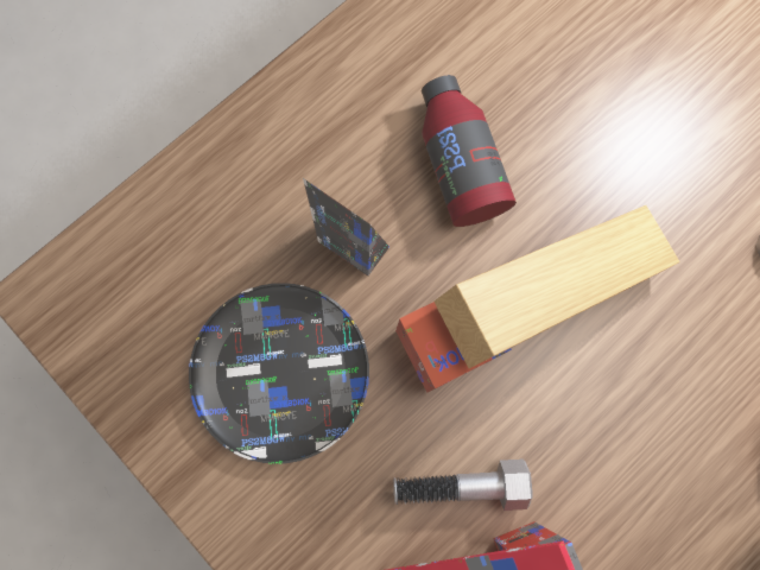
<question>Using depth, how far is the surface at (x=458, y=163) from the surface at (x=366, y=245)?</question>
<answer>~4in</answer>
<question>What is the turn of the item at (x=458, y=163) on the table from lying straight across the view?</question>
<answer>~72°</answer>
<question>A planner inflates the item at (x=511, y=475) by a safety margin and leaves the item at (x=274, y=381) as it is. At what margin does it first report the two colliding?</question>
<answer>~2in</answer>
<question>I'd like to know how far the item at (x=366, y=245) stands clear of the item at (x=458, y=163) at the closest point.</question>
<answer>~2in</answer>
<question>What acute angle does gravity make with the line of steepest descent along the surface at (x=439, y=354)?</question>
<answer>~90°</answer>
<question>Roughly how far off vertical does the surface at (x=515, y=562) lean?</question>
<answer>~41°</answer>
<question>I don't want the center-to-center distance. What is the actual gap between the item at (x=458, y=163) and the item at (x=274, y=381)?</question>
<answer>~4in</answer>
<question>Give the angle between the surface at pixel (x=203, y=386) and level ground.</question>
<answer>~23°</answer>
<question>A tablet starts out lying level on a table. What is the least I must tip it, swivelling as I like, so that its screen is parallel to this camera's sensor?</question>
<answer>~11°</answer>
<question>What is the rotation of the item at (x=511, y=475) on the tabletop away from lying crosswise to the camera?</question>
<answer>~3°</answer>
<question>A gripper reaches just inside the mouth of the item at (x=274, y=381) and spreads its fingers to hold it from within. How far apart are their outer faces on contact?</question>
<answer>~5in</answer>
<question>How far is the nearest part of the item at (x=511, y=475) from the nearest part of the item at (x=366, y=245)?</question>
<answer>~6in</answer>
